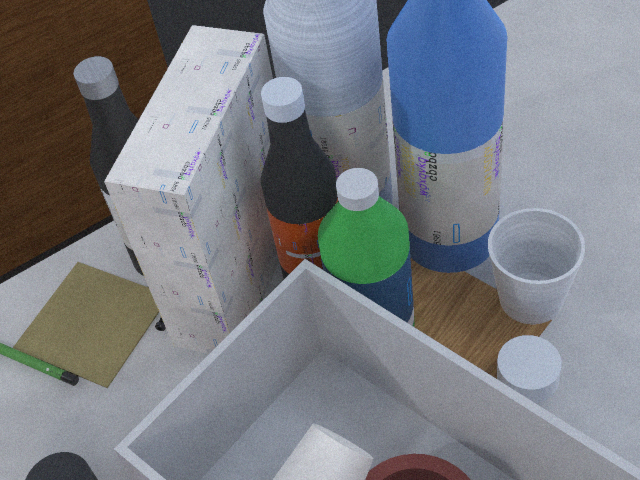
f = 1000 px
What depth does the camera see point <119, 80> at? About 2.014m
The tile @ <90, 324> further away than the box @ <201, 187>? Reply YES or NO. YES
What is the distance between the tile @ <90, 324> and the box @ <201, 187>, measured point to point? About 0.247m
Can you tell how far the bottle @ <368, 244> is from the camera? About 0.735m
Does point <577, 117> sit beyond the 0.61m mark from the camera? Reply YES or NO. YES
Pick the farther one: point <463, 54> or point <618, 367>. Point <618, 367>
what depth is point <23, 341> at About 0.895m
